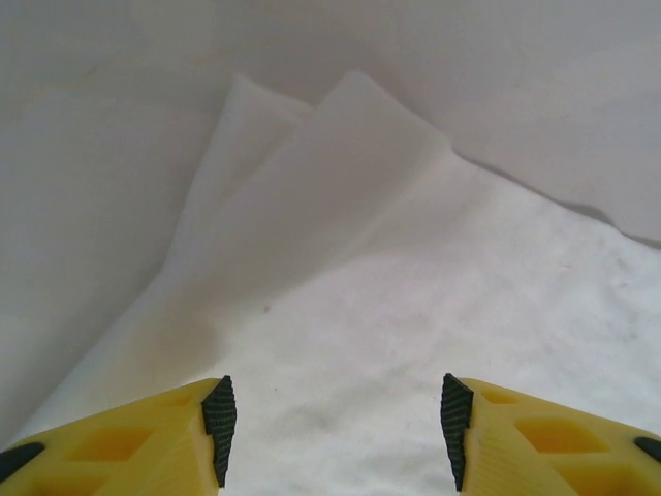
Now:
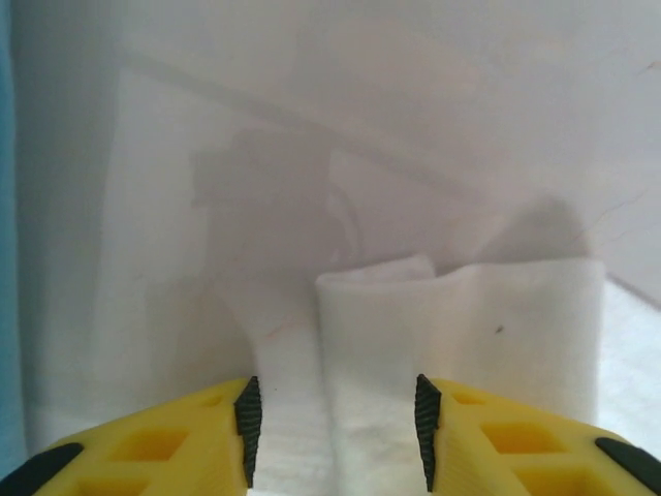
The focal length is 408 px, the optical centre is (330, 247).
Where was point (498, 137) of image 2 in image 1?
out of view
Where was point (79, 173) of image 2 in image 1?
out of view
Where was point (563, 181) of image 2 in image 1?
out of view
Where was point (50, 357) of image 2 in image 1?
out of view
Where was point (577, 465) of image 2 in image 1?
on the gripper
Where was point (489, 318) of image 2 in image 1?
[303, 51]
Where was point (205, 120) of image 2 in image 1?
out of view
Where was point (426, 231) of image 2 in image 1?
out of view
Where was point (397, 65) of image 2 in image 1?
out of view
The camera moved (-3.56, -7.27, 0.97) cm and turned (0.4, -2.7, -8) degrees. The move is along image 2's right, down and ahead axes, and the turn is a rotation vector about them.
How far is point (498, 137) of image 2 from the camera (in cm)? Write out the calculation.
In image 1: out of view, so can't triangulate
Depth ≈ 9.7 cm
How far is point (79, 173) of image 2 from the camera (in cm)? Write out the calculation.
In image 1: out of view, so can't triangulate
Depth ≈ 8.3 cm
